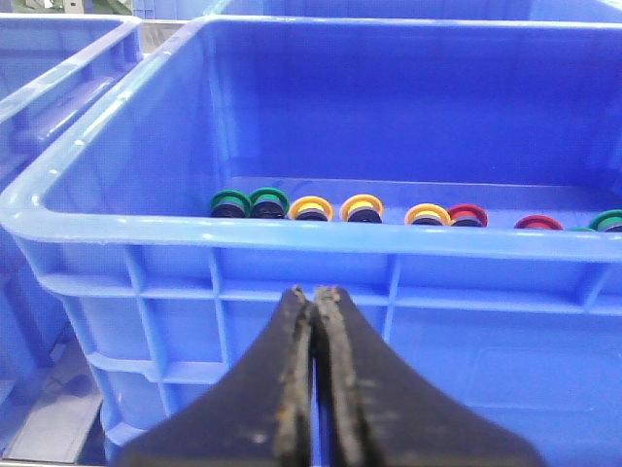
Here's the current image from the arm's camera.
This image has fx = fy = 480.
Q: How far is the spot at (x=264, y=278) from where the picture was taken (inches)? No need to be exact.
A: 7
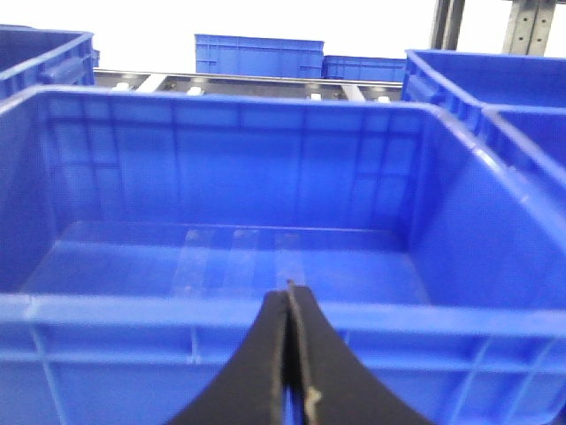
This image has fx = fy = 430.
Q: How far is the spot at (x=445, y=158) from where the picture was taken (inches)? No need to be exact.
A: 17
